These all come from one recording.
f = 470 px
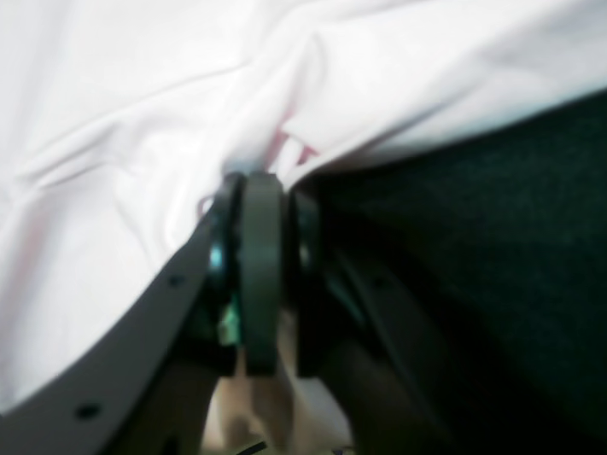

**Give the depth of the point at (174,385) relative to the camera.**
68 mm.

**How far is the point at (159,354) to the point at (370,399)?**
Straight line: 34 mm.

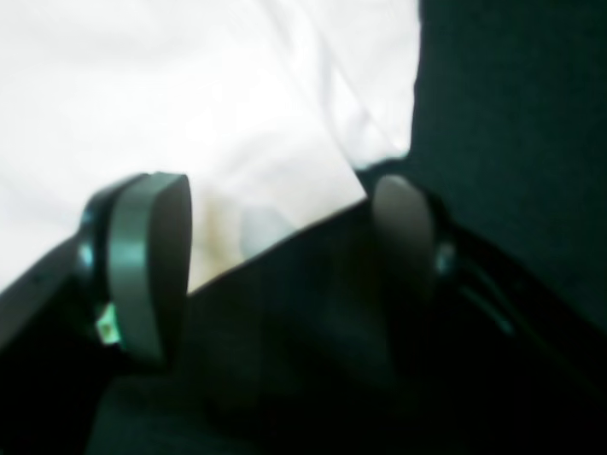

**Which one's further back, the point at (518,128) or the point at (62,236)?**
That's the point at (62,236).

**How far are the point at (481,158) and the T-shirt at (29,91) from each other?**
Just about 168 mm.

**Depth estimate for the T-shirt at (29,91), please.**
Looks like 177 mm.

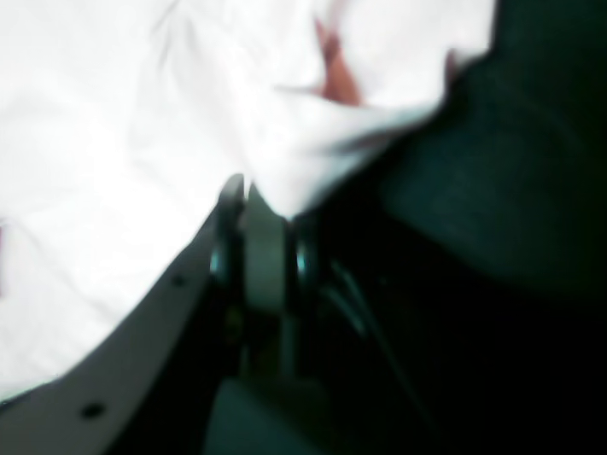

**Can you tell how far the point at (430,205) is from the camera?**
The camera is 94 mm from the point at (430,205).

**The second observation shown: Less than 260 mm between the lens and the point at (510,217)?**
yes

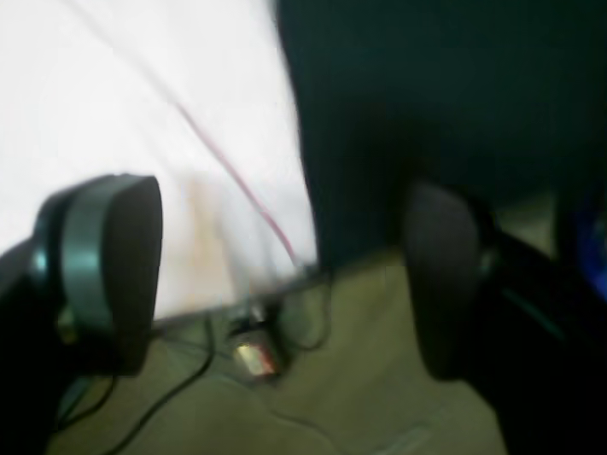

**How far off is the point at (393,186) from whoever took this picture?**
About 155 mm.

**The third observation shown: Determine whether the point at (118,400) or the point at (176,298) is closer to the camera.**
The point at (118,400) is nearer.

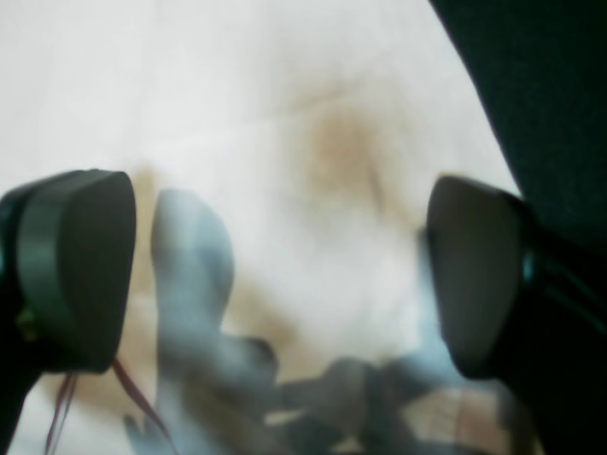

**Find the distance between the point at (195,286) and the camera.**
Somewhere near 132 mm.

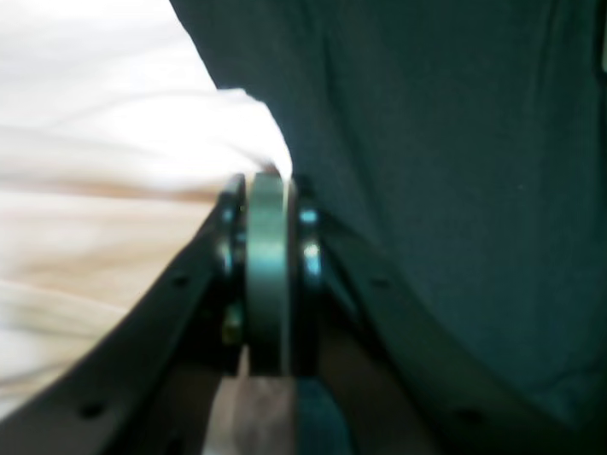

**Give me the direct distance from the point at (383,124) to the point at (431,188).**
Straight line: 43 mm.

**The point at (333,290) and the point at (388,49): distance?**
Best guess: 197 mm.

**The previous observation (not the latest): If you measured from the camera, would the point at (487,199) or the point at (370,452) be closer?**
The point at (487,199) is closer.

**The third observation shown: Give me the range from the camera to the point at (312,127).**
It's 95 mm away.

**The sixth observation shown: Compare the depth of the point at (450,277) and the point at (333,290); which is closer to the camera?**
The point at (333,290), it seems.

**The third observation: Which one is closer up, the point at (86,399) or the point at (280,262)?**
It looks like the point at (86,399) is nearer.

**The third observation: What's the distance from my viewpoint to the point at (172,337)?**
Somewhere near 69 mm.

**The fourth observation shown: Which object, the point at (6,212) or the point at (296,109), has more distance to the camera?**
The point at (6,212).

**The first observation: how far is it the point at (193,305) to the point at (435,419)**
Estimated: 41 mm.

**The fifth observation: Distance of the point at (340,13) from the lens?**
About 118 mm from the camera.

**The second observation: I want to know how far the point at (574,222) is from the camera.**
Looks like 157 mm.

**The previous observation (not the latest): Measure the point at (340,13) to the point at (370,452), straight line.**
Approximately 113 mm.

